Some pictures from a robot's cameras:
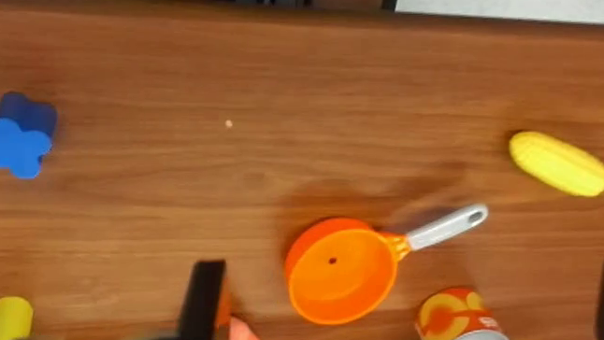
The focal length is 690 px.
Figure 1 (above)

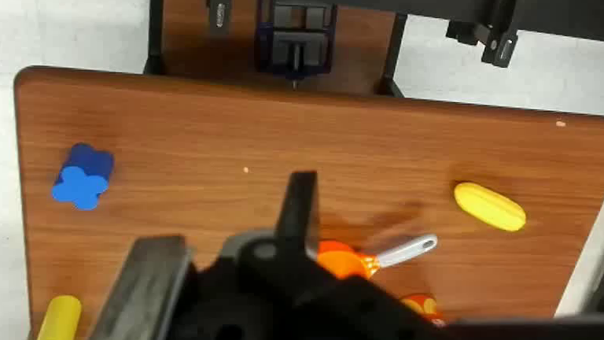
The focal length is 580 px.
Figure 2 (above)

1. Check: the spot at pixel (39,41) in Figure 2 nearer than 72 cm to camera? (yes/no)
No.
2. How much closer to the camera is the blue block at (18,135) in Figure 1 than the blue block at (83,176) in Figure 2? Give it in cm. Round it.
8
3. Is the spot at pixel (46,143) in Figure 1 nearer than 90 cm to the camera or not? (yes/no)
Yes.
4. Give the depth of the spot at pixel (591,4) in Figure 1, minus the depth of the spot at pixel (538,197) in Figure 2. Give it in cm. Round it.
65
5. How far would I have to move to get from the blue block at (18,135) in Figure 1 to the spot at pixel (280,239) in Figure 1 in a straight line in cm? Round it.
21
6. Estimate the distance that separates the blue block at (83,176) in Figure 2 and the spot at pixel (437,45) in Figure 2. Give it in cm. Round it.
92
